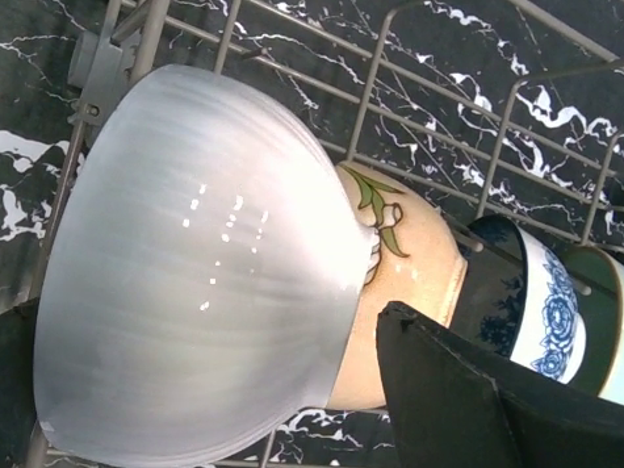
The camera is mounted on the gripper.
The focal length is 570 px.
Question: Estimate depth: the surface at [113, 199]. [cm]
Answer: Roughly 11.3 cm.

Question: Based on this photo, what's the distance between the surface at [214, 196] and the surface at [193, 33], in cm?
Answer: Approximately 21.2 cm.

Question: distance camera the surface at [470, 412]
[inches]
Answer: The surface at [470, 412] sits about 3.7 in away.

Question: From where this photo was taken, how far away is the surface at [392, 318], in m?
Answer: Roughly 0.137 m.

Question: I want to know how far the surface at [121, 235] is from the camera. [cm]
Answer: Roughly 11.2 cm.

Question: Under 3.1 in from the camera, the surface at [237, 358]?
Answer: no

